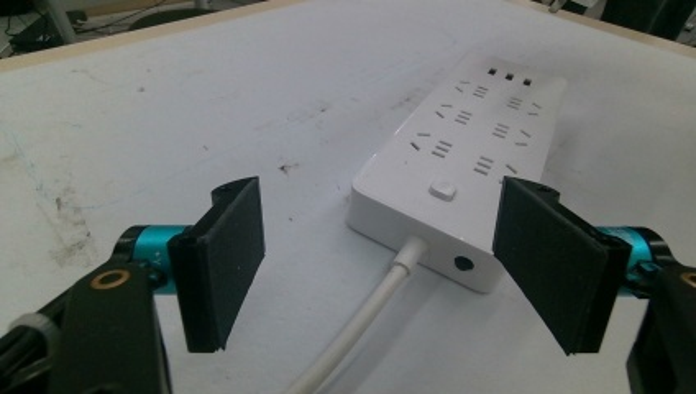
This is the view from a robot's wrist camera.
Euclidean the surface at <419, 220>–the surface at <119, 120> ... 0.23 m
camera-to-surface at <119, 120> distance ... 0.26 m
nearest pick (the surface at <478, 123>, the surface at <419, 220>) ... the surface at <419, 220>
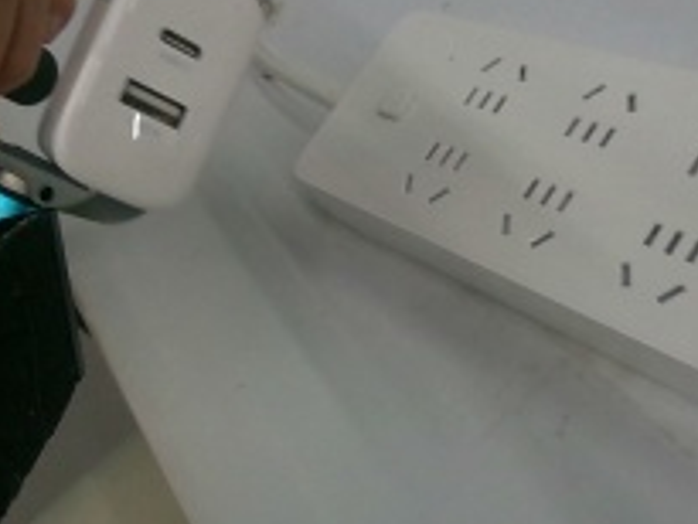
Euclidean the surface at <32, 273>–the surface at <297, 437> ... 0.20 m
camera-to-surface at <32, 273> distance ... 0.08 m
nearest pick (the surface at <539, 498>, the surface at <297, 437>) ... the surface at <539, 498>
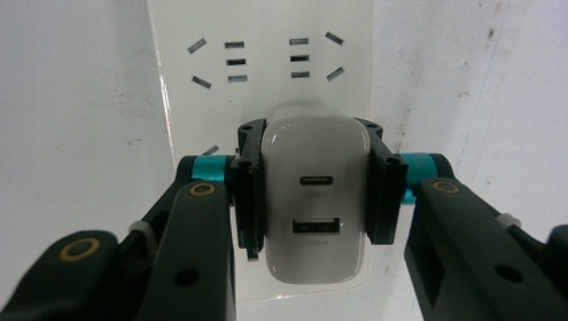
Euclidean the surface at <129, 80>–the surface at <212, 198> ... 0.10 m
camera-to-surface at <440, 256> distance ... 0.06 m
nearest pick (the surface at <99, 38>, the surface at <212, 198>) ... the surface at <212, 198>
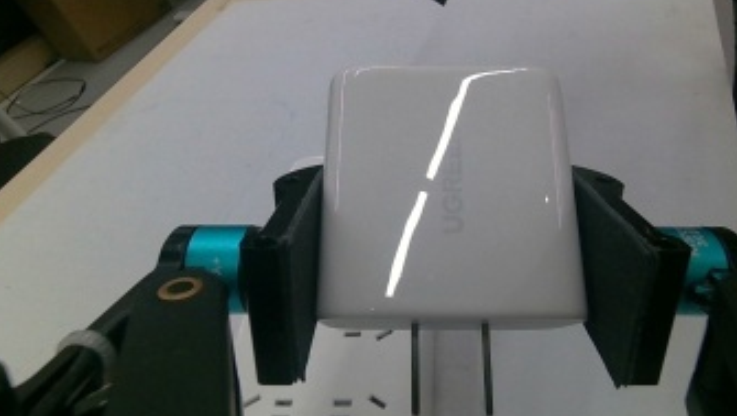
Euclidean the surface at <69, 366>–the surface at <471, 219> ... 0.06 m
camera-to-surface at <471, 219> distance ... 0.08 m
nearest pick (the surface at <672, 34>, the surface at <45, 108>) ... the surface at <672, 34>
